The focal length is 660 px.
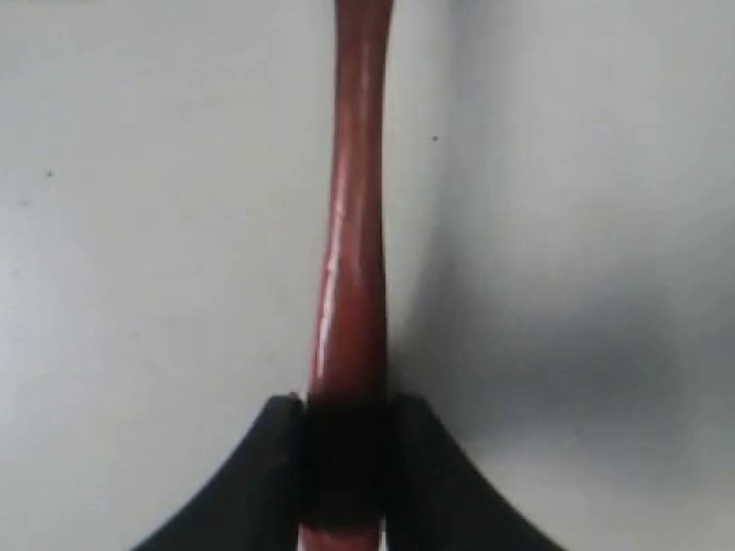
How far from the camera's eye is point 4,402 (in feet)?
0.454

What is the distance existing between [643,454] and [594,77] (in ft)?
0.255

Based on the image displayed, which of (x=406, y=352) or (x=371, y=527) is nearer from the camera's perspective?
(x=371, y=527)

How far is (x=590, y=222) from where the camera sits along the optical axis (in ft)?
0.433

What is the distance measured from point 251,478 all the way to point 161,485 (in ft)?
0.215

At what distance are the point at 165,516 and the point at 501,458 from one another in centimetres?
7.3

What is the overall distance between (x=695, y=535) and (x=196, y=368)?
0.112 meters

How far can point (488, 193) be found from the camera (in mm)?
131

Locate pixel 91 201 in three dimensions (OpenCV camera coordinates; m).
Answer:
(-0.055, -0.015, 0.130)

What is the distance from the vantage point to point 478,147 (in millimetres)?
129

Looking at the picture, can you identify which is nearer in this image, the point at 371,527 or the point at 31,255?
the point at 371,527

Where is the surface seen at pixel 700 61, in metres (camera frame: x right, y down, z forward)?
(0.062, -0.040, 0.126)

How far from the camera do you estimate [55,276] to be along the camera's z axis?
13.3cm

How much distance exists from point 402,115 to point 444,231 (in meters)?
0.024

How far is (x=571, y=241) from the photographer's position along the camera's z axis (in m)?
0.133

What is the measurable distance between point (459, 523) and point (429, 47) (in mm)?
86

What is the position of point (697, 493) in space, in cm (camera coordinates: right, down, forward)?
(7.0, 4.6, 14.4)

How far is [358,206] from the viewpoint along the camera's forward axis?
10.2 centimetres

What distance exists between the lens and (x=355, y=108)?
0.103 m

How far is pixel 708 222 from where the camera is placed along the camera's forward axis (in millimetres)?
132
